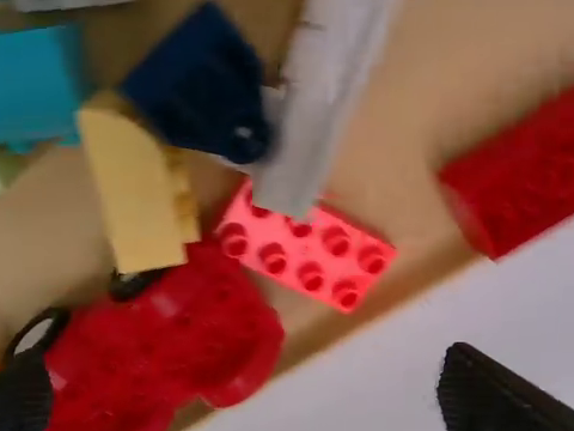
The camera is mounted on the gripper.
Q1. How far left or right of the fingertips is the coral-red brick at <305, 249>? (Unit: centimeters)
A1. 2.2 centimeters to the right.

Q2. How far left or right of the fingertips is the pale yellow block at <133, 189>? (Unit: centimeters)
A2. 3.1 centimeters to the left.

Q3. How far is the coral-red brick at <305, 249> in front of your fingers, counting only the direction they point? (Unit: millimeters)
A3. 73 millimeters.

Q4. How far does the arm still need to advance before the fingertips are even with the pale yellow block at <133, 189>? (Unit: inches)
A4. 1.9 inches.

